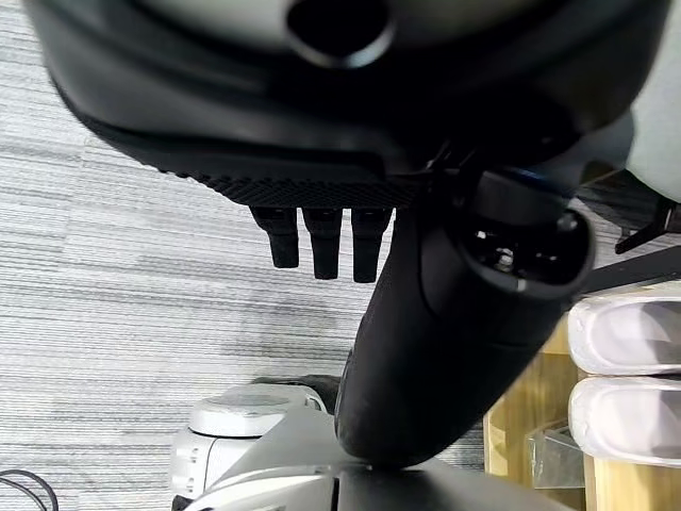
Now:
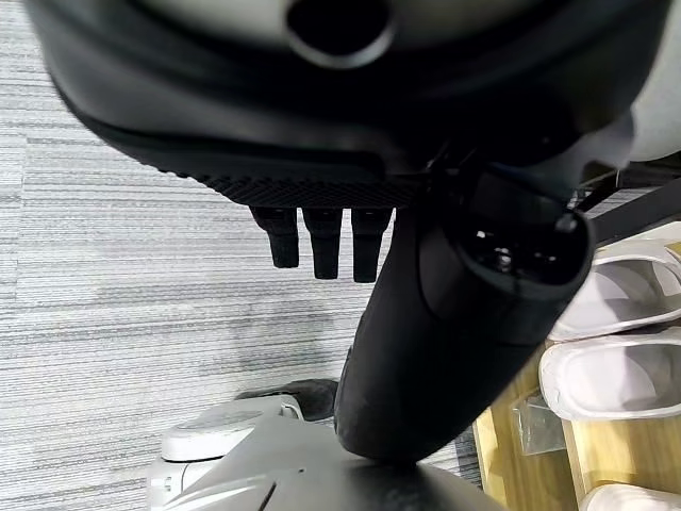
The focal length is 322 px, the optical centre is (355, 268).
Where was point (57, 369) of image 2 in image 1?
[89, 327]
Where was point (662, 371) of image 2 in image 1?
out of view
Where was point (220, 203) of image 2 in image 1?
hidden
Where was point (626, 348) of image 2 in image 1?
[662, 392]
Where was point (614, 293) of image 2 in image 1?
[657, 334]
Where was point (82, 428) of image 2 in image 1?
[102, 387]
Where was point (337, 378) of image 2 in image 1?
hidden
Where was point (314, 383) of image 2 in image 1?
[330, 380]
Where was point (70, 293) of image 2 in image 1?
[113, 255]
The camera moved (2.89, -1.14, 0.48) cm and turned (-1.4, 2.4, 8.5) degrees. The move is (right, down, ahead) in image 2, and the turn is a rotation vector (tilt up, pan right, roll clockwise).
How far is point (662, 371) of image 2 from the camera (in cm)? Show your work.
Same point in image 1: out of view, so can't triangulate
Estimated depth ≈ 31.7 cm
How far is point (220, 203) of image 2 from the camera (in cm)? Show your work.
Same point in image 1: hidden, so can't triangulate
Estimated depth ≈ 55.7 cm
